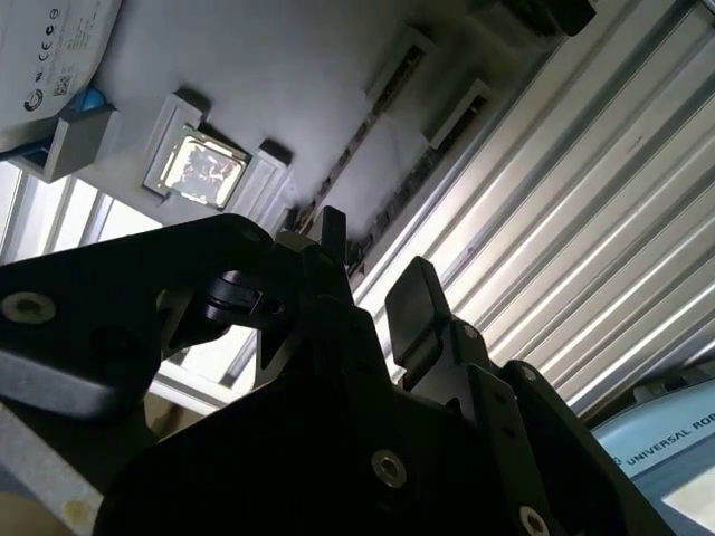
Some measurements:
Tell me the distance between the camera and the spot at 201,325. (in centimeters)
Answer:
The spot at 201,325 sits about 9.4cm away.
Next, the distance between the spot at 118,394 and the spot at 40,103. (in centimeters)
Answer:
They're about 17.5cm apart.
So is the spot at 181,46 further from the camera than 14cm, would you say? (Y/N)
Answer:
Y
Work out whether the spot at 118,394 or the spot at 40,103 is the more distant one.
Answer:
The spot at 40,103 is further away.
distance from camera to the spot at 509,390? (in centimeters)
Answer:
It's about 9.5cm away.
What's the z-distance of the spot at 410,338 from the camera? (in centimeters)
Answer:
Around 12.8cm.
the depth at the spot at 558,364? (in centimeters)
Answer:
Estimated at 30.6cm.
